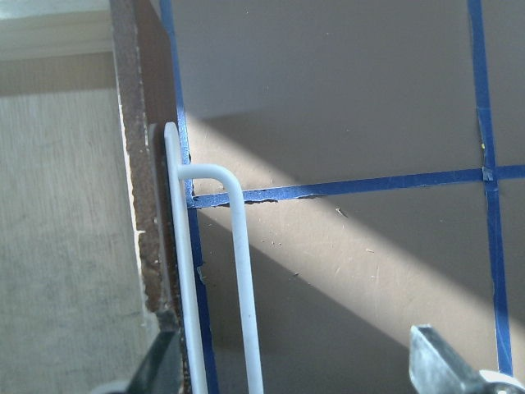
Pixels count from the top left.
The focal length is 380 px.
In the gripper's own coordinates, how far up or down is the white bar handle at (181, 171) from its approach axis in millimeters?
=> up 68 mm
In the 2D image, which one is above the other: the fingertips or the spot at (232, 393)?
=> the fingertips
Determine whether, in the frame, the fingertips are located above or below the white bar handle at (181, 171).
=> below
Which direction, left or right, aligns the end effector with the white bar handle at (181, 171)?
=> left
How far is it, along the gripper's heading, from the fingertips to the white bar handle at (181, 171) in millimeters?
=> ~18 mm
